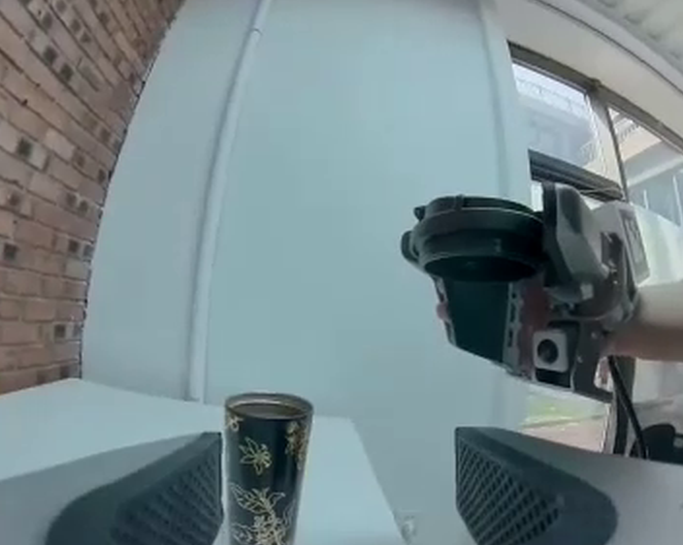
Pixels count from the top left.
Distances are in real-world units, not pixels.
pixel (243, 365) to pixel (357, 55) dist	108 centimeters.
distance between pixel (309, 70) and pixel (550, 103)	136 centimeters.
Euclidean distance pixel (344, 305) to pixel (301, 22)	105 centimeters.
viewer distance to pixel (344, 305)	78 centimeters.
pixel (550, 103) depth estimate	131 centimeters.
